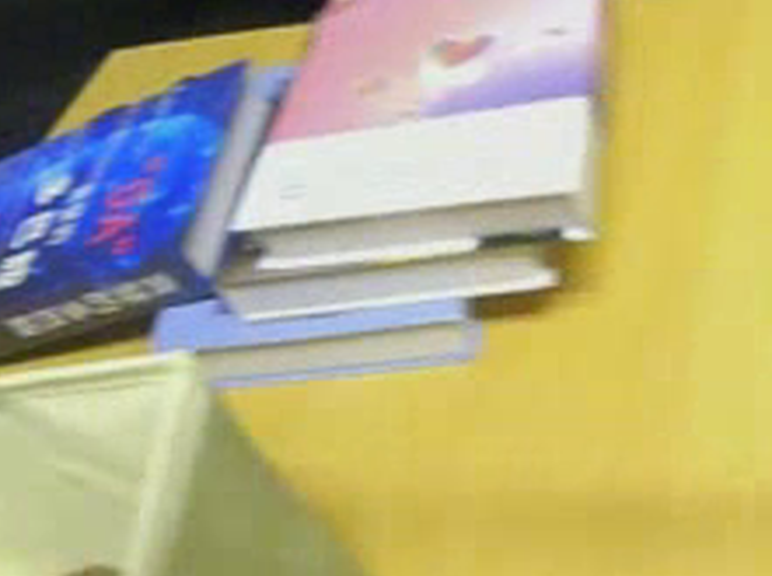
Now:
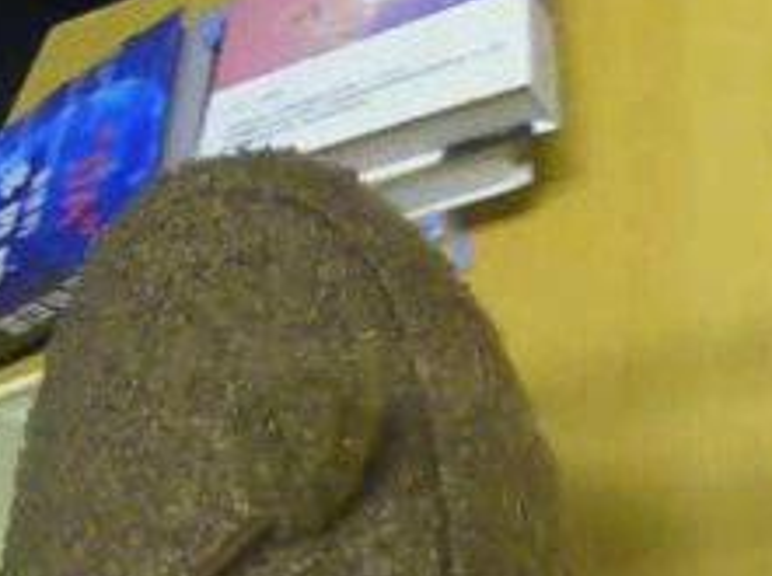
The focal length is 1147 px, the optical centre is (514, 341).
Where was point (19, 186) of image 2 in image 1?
[57, 196]
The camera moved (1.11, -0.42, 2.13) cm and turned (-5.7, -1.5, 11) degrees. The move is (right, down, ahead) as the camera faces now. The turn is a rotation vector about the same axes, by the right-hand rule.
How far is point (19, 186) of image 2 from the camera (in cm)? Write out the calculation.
Match in image 1: (57, 196)
Lens distortion: too large to triangulate
Depth by eye ≈ 63.0 cm
